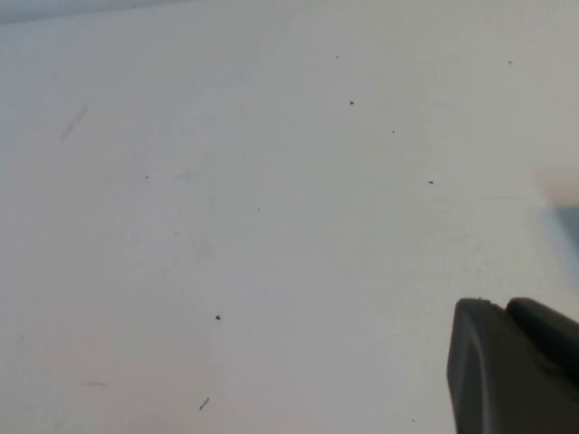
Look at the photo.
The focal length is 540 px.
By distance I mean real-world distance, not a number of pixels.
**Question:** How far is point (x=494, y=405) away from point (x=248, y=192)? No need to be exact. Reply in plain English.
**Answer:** The actual distance between point (x=494, y=405) and point (x=248, y=192) is close to 259 mm.

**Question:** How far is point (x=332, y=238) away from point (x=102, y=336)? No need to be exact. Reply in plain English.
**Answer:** The actual distance between point (x=332, y=238) and point (x=102, y=336) is close to 125 mm.

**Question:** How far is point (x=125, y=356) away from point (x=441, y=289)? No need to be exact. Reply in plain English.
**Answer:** The actual distance between point (x=125, y=356) and point (x=441, y=289) is close to 152 mm.

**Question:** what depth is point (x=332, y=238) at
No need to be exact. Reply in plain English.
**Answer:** Measured from the camera, point (x=332, y=238) is 289 mm away.

